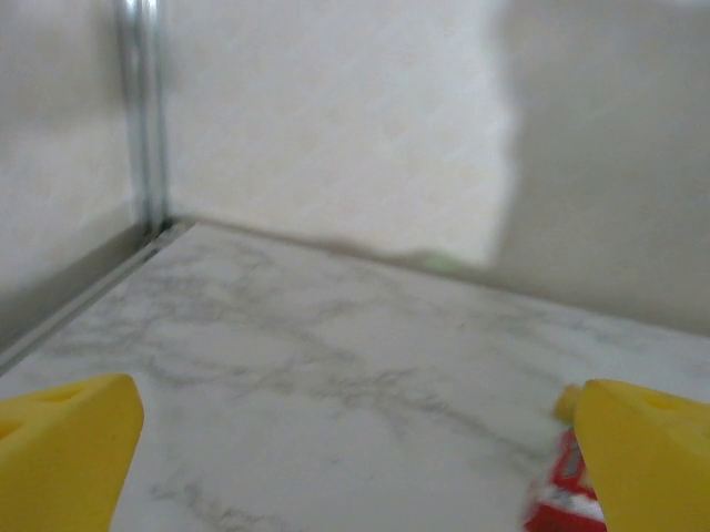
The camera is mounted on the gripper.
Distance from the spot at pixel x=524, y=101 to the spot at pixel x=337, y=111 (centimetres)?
19.4 centimetres
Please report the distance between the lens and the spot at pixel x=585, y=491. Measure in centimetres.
22.9 centimetres
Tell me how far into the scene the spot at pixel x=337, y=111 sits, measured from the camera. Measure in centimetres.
47.4 centimetres
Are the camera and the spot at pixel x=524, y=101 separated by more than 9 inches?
yes
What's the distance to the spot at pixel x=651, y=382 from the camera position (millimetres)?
408 millimetres
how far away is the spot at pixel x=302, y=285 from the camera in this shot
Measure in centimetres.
46.2 centimetres
